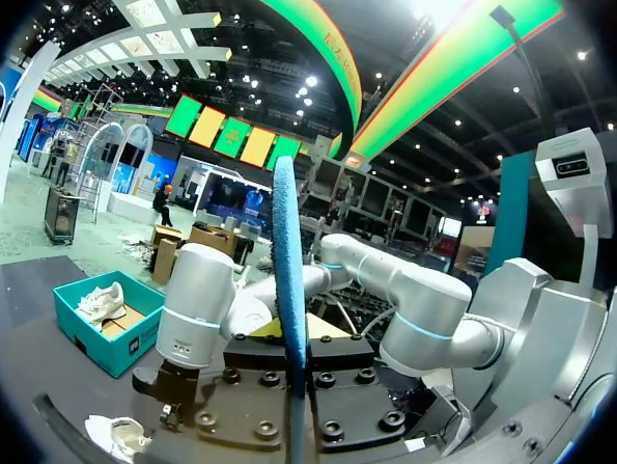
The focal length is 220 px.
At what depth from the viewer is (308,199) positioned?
252.4cm

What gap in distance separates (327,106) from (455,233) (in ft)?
18.52

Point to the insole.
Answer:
(289, 329)

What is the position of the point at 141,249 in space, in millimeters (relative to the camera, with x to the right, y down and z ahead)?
(-2781, 283, 2881)

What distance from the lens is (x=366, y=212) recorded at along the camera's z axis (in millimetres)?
2329

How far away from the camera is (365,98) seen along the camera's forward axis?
486.7 centimetres

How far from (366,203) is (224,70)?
5984 millimetres

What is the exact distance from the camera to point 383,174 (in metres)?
6.86

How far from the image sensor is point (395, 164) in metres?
6.76

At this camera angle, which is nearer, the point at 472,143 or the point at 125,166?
the point at 125,166

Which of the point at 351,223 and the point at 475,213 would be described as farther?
the point at 475,213

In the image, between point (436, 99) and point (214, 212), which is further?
point (214, 212)

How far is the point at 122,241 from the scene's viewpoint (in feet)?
9.01

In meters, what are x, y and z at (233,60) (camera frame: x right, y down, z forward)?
(-2.046, -4.714, 4.417)

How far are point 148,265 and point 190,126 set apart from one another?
5.30 metres

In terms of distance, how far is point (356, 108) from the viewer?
14.996 ft

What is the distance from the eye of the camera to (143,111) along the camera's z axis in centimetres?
534.2

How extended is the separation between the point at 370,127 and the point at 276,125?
11.158ft
